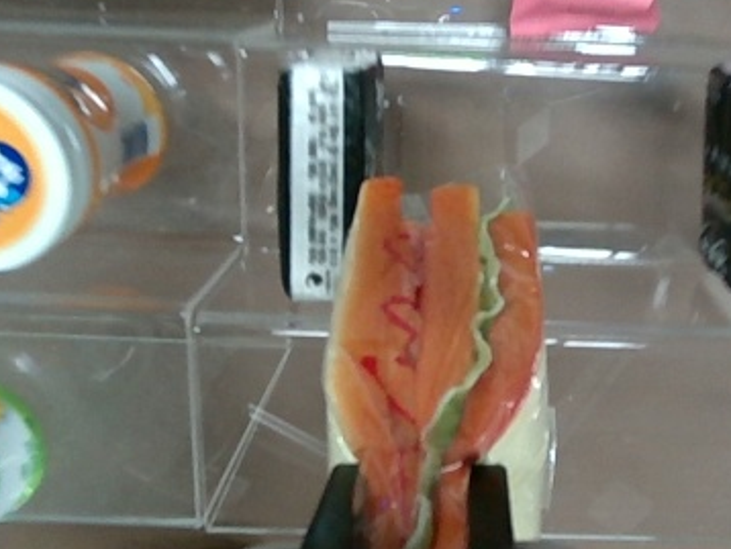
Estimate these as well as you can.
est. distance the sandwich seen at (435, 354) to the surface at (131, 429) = 14.0 cm
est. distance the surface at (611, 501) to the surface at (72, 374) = 17.9 cm
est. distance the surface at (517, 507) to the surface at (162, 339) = 13.8 cm
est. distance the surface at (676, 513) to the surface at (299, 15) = 26.1 cm
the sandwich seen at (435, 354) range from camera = 16.0 cm
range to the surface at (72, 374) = 26.0 cm
